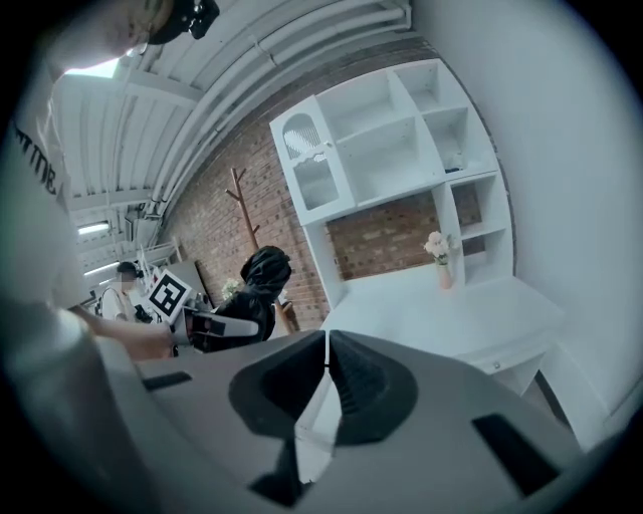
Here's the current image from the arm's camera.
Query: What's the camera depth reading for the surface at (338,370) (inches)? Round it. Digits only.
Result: 4
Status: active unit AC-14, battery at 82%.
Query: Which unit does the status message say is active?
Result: The active unit is AC-14.
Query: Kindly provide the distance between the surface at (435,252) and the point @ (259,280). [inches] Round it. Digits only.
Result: 26
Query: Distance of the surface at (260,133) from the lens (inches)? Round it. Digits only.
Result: 41
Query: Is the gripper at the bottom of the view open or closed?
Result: Closed, or nearly so.
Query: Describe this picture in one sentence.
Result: A wide-angle gripper camera view shows a white desk with a shelving hutch against a brick wall, with a vase of flowers on the desk and a person nearby under a white ceiling with pipes.
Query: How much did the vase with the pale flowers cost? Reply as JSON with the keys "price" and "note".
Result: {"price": null, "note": "The price can't be told from the photo."}
